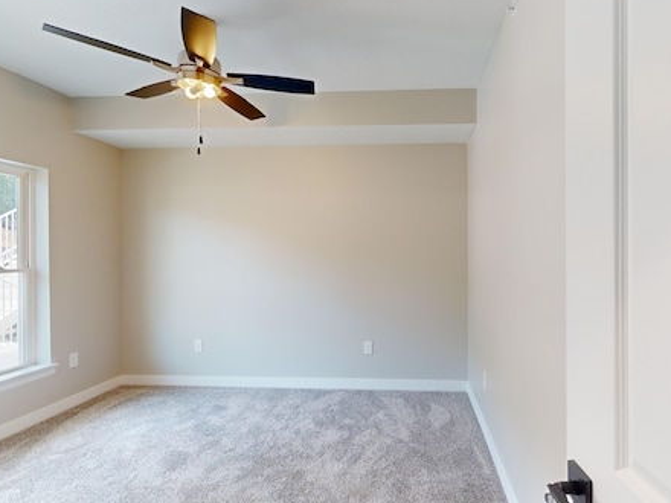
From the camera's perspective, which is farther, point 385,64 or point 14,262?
point 14,262

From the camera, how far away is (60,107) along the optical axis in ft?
11.2

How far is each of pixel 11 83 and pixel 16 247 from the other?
1.18 meters

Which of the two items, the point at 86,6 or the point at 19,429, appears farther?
the point at 19,429

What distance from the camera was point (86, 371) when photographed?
3.71 meters

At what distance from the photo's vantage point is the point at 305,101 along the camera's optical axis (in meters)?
3.11

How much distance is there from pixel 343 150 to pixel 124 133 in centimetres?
181

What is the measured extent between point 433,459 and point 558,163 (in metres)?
1.95

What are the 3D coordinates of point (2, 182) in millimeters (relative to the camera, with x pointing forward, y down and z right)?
(3206, -499, -2345)

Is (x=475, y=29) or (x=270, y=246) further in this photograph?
(x=270, y=246)

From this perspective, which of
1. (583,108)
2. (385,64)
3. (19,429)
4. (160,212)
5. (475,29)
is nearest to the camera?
(583,108)

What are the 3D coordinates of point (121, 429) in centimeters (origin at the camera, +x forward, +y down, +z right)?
(305, 128, -150)

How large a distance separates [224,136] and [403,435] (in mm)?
2787

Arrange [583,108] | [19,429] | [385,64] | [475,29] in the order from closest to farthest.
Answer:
[583,108]
[475,29]
[385,64]
[19,429]

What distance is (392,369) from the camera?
352 centimetres

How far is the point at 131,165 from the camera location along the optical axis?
403cm

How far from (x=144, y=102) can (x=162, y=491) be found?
2817 mm

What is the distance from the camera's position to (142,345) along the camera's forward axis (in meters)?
4.04

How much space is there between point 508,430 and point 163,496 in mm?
1840

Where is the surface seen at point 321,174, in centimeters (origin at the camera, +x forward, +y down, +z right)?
(363, -71, -10)

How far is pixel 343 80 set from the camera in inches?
112

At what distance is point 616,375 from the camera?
0.51m

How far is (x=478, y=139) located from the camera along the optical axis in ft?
9.06
